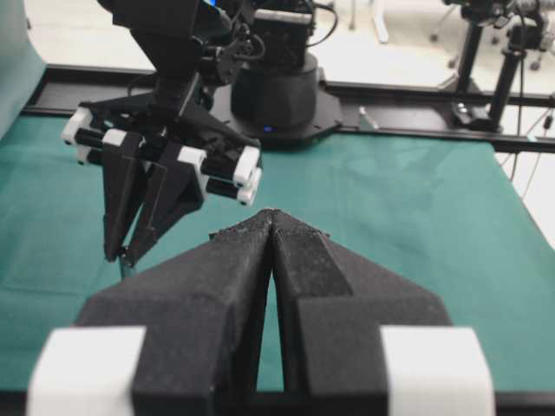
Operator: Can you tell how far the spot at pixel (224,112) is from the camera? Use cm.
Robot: approx. 76.6 centimeters
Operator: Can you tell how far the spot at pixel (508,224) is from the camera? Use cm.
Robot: approx. 62.1 centimeters
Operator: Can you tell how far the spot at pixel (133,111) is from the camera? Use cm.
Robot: approx. 36.4 centimeters
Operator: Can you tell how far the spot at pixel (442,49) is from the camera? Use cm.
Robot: approx. 309.0 centimeters
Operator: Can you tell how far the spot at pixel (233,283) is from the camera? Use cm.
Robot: approx. 6.9 centimeters
